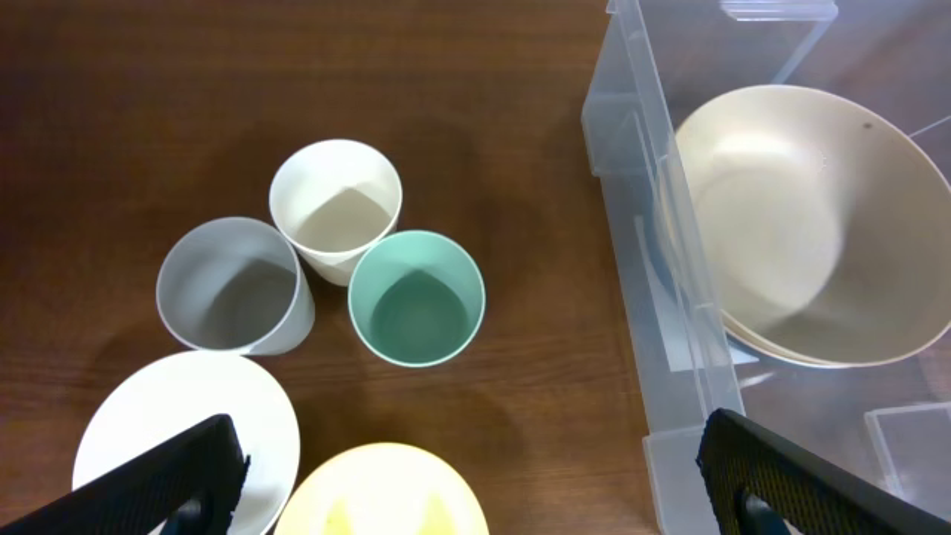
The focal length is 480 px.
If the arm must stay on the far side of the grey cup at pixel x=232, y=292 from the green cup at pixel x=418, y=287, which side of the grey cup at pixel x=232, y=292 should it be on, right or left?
Left.
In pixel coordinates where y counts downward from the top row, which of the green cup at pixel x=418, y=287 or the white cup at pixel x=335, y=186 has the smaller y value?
The white cup.
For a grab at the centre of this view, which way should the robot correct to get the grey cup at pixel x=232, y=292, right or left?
Left.
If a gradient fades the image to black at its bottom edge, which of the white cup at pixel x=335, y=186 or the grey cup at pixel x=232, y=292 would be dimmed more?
The grey cup.
